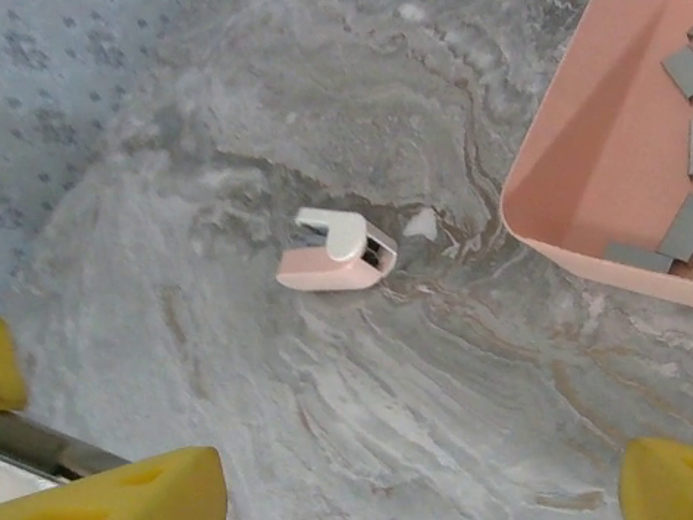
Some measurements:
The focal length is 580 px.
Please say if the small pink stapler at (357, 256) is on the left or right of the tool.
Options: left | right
left
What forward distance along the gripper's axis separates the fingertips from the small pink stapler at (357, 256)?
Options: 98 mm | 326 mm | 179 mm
179 mm
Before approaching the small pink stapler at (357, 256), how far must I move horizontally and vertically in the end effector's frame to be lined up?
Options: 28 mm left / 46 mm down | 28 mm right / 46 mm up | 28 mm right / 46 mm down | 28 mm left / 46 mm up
28 mm left / 46 mm down
